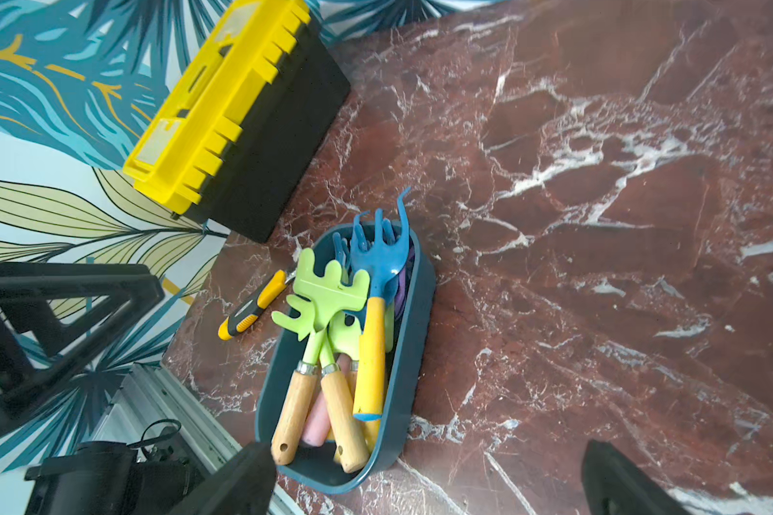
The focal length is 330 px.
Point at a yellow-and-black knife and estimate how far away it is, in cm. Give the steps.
Pixel: (260, 299)
Edges: (221, 338), (287, 275)
Span in the image = √((287 - 221)² + (338 - 275)²) = 91 px
Real span ≈ 13.5 cm
Depth = focal length · real span / span in the image = 330 · 13.5 / 91 = 49.0 cm
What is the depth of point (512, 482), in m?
0.276
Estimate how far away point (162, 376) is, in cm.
57.5
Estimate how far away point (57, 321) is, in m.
0.237
